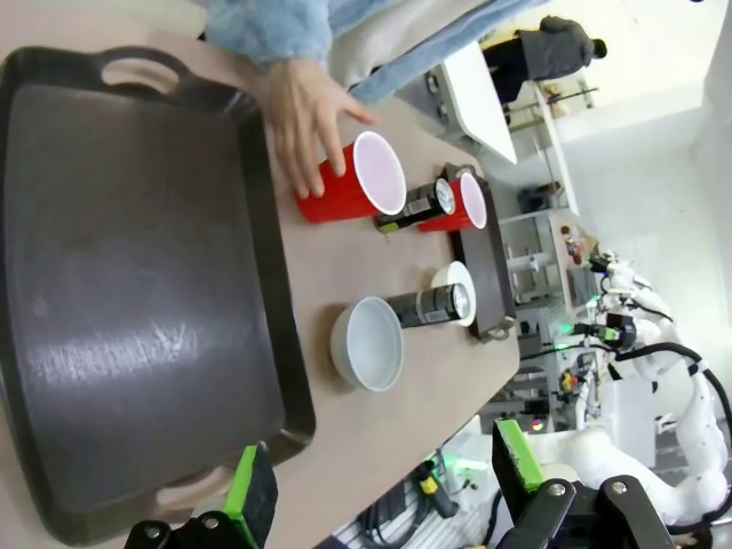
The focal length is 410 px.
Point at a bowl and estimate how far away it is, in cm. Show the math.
Position in the image: (367, 343)
Edge pixels: (367, 297), (367, 388)
Size in pixels = 388 - 297 = 91 px
Physical size ~ 10.6 cm
Depth = focal length * physical size / size in pixels = 410 * 10.6 / 91 = 47.8 cm
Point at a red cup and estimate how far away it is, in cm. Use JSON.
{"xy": [344, 195], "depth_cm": 43.7}
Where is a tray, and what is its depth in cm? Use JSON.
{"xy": [151, 357], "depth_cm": 31.2}
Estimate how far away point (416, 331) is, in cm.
63.5
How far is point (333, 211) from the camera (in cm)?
46.2
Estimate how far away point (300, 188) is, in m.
0.436
